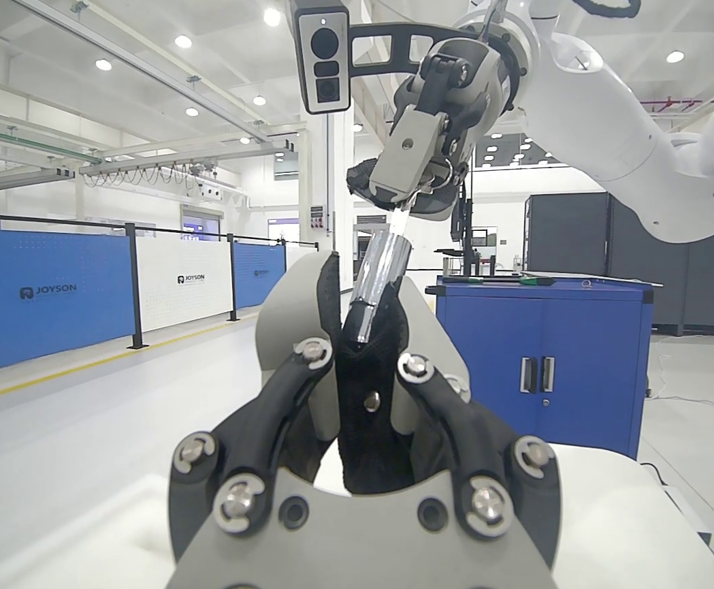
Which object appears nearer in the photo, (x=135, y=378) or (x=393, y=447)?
(x=393, y=447)

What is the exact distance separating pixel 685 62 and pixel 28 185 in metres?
11.028

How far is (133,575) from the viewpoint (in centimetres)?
25.3

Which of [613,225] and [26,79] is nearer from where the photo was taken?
[613,225]

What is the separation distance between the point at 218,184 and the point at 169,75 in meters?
2.485

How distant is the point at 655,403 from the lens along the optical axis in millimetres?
1909

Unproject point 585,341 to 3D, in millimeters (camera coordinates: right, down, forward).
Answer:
(682, 141, 943)

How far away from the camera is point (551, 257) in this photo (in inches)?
142.69

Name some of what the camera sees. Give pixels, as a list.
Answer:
- thin metal key [397, 218]

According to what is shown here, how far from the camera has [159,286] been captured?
10.886ft

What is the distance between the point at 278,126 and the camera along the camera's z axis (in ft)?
19.449

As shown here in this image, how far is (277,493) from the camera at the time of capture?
2.56 inches

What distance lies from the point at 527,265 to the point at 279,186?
211.47 inches

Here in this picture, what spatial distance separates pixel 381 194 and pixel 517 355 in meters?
0.994

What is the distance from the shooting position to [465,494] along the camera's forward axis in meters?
0.061

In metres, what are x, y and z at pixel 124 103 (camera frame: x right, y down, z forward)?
(-4.052, -3.326, 5.434)

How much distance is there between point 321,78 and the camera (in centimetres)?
22.2

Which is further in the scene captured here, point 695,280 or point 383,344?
point 695,280
